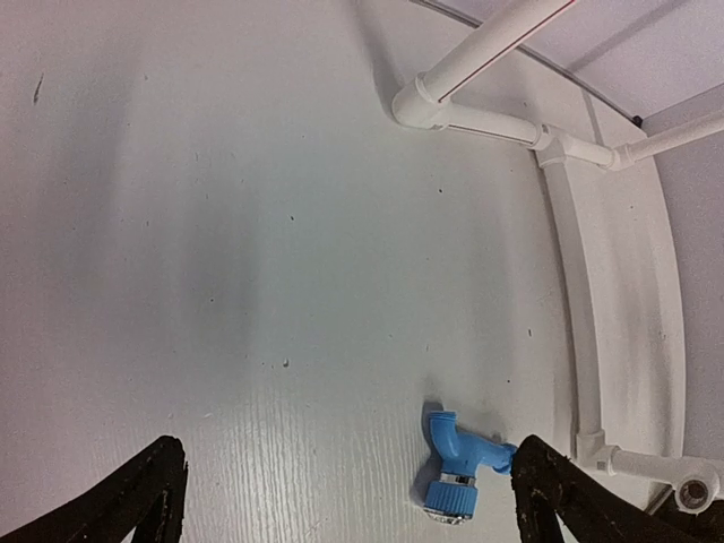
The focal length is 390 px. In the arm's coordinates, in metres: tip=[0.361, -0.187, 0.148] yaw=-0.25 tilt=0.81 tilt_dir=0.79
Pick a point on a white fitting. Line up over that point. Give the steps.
White fitting: at (522, 17)
Going straight down, the gripper lands at: (243, 398)
Error right in the picture ≈ 0.106 m
Error up in the picture ≈ 0.210 m
Picture right, in the arm's axes = (cos(yaw), sin(yaw)) = (cos(-0.25), sin(-0.25)) = (0.969, -0.247)
Picture up, in the arm's axes = (-sin(yaw), cos(yaw)) = (0.247, 0.969)
Move = error right × picture right + error up × picture up = 0.106 × (0.969, -0.247) + 0.210 × (0.247, 0.969) = (0.155, 0.177) m
Goal = tip + move = (0.361, -0.187) + (0.155, 0.177) = (0.516, -0.010) m
Distance to move = √(0.155² + 0.177²) = 0.235 m
Lined up already (within 0.02 m)? 0.235 ≥ 0.02, so no
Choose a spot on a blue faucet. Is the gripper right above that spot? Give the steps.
Blue faucet: at (450, 498)
Going straight down, the gripper lands at: (243, 398)
Error right in the picture ≈ 0.135 m
Error up in the picture ≈ -0.079 m
Picture right, in the arm's axes = (cos(yaw), sin(yaw)) = (cos(-0.25), sin(-0.25)) = (0.969, -0.247)
Picture up, in the arm's axes = (-sin(yaw), cos(yaw)) = (0.247, 0.969)
Move = error right × picture right + error up × picture up = 0.135 × (0.969, -0.247) + (-0.079) × (0.247, 0.969) = (0.111, -0.110) m
Goal = tip + move = (0.361, -0.187) + (0.111, -0.110) = (0.472, -0.297) m
Distance to move = √(0.111² + (-0.110)²) = 0.156 m
Lined up (within 0.02 m)? 0.156 ≥ 0.02, so no
